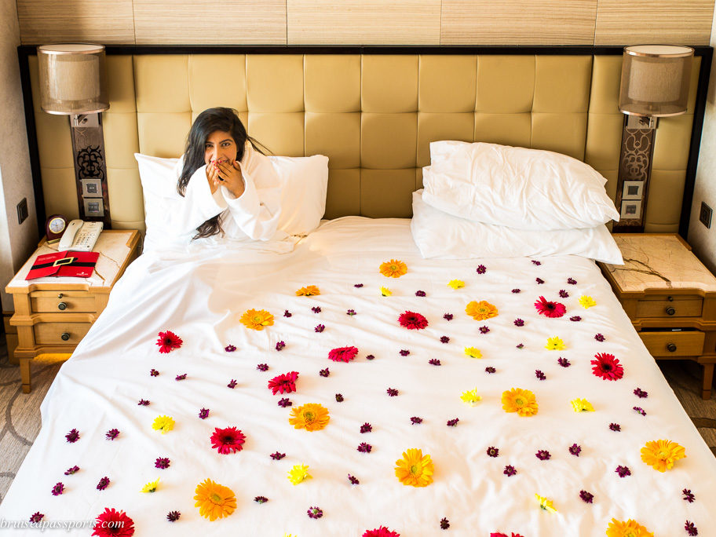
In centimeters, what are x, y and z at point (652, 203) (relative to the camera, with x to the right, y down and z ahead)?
(136, -30, 345)

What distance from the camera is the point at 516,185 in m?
3.10

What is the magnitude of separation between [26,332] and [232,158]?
110 cm

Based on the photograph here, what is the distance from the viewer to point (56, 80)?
3.03m

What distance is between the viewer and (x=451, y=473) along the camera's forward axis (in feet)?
6.24

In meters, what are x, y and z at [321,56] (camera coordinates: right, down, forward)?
(-0.16, -0.92, 3.25)

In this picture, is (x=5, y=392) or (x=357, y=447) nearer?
(x=357, y=447)

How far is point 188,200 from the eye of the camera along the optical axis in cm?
292

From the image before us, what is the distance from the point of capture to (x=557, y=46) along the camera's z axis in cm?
328

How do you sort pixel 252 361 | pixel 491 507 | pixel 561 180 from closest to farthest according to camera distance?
1. pixel 491 507
2. pixel 252 361
3. pixel 561 180

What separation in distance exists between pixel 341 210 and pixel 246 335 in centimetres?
111

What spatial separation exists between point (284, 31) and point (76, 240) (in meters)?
1.29

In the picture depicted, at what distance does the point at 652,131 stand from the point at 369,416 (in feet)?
6.76

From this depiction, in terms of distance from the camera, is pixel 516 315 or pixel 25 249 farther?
pixel 25 249

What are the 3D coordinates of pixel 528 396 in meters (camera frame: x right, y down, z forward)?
(0.50, 0.37, 2.18)

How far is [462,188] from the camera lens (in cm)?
313

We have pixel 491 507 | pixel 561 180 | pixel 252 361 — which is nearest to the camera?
pixel 491 507

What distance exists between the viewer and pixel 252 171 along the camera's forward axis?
3.16m

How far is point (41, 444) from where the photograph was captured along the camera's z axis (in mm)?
2042

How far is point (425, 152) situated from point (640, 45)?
1030 mm

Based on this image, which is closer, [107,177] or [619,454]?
[619,454]

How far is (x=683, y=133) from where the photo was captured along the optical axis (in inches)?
131

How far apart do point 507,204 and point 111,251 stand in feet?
5.60
